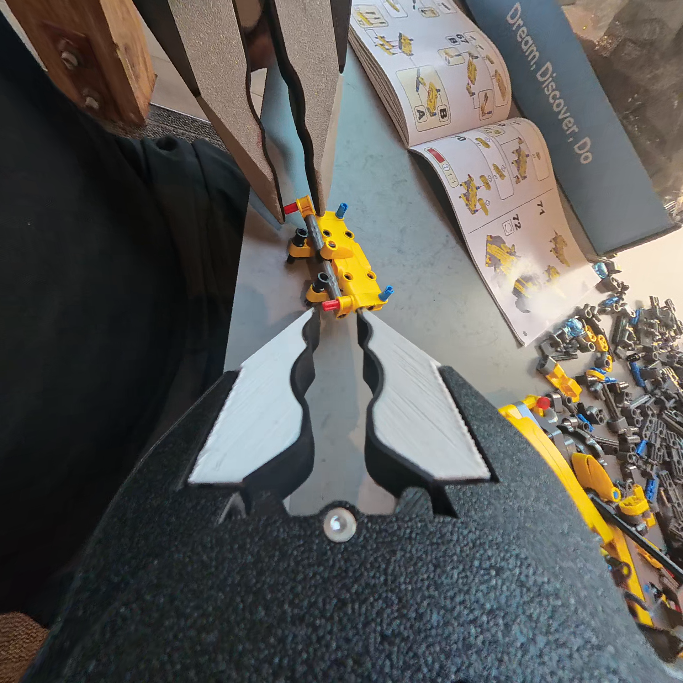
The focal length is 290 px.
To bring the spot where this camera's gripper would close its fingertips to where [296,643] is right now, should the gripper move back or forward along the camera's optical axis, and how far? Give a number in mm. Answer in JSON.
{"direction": "back", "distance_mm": 114}

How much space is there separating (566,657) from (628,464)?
0.963 ft

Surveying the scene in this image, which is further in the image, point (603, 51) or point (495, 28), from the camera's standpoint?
point (495, 28)

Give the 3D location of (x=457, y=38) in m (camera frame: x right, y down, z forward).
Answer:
(0.098, -0.257, 0.243)

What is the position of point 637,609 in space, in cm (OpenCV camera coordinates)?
(14.7, 13.3, 14.2)

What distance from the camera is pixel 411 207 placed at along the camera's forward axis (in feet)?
0.713

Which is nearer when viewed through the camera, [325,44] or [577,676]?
[577,676]

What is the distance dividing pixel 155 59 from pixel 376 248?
3.975ft

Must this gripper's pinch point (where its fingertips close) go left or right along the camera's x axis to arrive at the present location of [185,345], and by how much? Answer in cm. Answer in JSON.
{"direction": "left", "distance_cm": 12.2}

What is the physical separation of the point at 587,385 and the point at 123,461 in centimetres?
36.0

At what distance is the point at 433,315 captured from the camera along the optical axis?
20.7cm

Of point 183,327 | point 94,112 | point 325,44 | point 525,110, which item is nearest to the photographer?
point 325,44

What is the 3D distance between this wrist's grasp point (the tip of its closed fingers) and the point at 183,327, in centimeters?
14.1

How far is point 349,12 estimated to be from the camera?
0.128 metres

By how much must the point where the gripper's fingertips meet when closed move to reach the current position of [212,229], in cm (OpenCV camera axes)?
(-11.4, -8.5, 10.2)

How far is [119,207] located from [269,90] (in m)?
0.125

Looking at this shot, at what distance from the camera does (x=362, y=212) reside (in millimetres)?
202

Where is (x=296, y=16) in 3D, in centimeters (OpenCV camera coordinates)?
(-1.9, -14.1, 12.4)

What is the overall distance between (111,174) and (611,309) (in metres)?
0.400

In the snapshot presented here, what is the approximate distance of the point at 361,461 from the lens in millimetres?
171

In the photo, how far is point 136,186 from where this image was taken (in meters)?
0.190

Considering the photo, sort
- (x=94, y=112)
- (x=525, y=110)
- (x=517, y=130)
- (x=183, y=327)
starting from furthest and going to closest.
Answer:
(x=94, y=112) > (x=525, y=110) > (x=517, y=130) > (x=183, y=327)

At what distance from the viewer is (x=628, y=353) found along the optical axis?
27.0 cm

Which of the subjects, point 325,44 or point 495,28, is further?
point 495,28

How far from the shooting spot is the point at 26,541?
0.157m

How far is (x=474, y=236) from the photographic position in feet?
0.740

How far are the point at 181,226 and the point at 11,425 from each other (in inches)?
7.07
